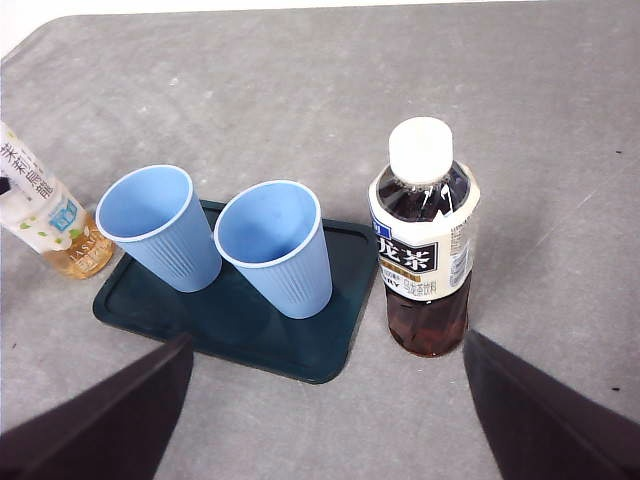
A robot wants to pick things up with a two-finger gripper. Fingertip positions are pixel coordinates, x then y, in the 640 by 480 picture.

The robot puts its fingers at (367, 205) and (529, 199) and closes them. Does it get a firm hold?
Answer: No

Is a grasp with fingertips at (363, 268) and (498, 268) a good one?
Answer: No

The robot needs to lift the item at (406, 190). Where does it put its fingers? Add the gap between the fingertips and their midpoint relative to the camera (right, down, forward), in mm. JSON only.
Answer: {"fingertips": [[363, 196], [484, 185]], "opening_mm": 62, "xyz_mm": [50, -25, 238]}

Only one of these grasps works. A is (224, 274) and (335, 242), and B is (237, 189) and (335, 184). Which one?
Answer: A

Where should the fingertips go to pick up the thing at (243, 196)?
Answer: [[222, 259], [333, 249]]

